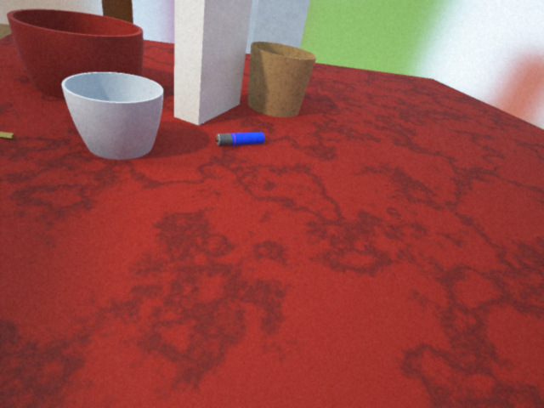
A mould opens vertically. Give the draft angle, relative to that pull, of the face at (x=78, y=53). 3 deg
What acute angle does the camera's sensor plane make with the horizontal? 55 deg
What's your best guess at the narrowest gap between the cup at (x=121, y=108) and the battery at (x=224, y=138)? 49 mm
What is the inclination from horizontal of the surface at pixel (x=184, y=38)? 90 deg
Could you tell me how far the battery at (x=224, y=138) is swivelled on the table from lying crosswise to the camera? 28 deg
